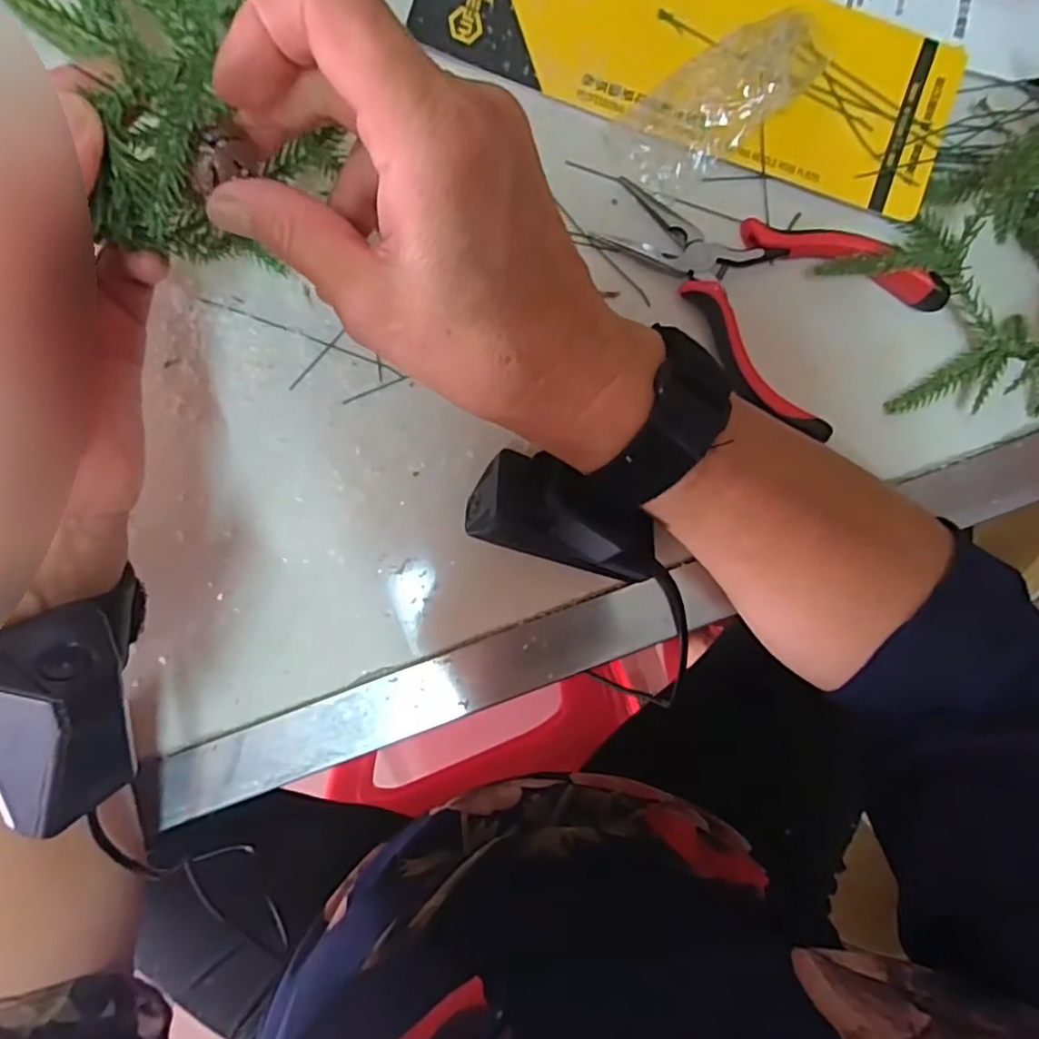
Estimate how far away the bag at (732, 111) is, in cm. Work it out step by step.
Edges: (630, 174), (810, 26)
True size across the line of sight ≈ 9.3 cm
Size in pixels = sqrt((810 - 630)^2 + (174 - 26)^2) = 233 px
Focal length ≈ 640 px
Distance from the camera = focal length * true size / size in pixels = 640 * 9.3 / 233 = 25.5 cm
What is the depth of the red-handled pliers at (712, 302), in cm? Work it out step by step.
Edges: (577, 233), (831, 427)
True size across the line of sight ≈ 13.0 cm
Size in pixels = sqrt((831 - 577)^2 + (427 - 233)^2) = 320 px
Distance from the camera = focal length * true size / size in pixels = 640 * 13.0 / 320 = 26.0 cm
